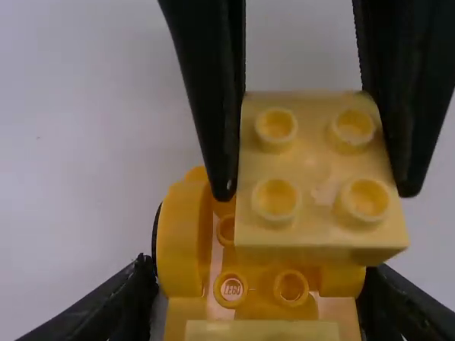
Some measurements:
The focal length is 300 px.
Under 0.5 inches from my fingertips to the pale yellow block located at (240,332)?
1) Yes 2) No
2)

